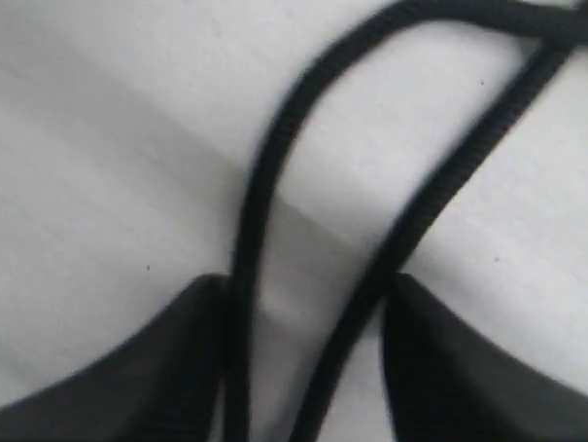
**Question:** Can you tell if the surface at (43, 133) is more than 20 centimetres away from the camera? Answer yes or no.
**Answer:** No.

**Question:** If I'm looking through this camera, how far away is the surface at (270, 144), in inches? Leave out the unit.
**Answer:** 4.6

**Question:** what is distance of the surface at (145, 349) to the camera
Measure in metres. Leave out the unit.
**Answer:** 0.088

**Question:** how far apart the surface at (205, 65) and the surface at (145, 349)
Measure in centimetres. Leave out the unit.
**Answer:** 6.7

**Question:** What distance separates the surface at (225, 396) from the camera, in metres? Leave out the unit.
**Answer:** 0.130

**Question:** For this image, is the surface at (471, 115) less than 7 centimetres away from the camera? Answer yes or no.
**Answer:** No.

